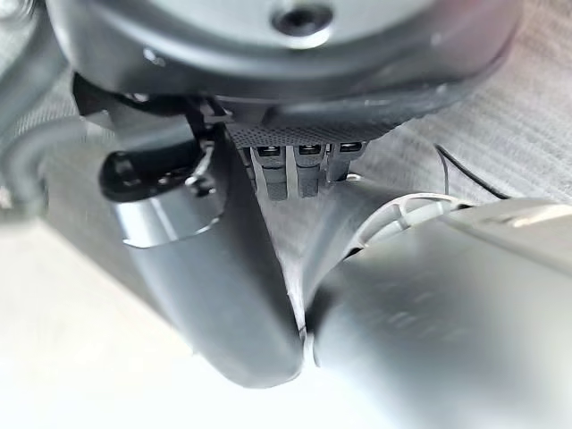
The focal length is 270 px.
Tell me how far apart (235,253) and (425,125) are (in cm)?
60.2

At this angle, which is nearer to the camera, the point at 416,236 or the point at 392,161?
the point at 416,236

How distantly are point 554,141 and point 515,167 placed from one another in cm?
7.7

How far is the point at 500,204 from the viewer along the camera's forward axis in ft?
0.309

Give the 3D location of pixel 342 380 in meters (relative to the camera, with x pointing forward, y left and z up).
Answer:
(0.074, -0.016, -0.043)

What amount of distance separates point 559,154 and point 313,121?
0.679 m

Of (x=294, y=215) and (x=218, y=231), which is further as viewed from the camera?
(x=294, y=215)

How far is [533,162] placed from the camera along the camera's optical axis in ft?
1.690

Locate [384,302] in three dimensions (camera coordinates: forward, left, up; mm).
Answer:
(74, -27, -22)

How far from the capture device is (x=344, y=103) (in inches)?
2.25

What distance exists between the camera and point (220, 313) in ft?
0.237

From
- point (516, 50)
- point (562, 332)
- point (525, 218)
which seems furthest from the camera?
point (516, 50)

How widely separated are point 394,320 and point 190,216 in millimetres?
55

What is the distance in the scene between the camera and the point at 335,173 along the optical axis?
0.593ft

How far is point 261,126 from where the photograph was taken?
0.069 meters

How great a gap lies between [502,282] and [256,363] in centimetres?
7.3

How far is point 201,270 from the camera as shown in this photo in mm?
64

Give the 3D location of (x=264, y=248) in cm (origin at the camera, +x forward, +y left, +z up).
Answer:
(7.5, 0.6, -0.7)

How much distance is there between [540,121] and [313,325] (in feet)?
2.161

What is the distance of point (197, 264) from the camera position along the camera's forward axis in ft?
0.204

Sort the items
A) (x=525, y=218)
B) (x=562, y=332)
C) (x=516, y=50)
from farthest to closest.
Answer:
1. (x=516, y=50)
2. (x=525, y=218)
3. (x=562, y=332)

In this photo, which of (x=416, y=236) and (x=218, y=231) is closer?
(x=218, y=231)

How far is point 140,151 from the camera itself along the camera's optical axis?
0.182 feet
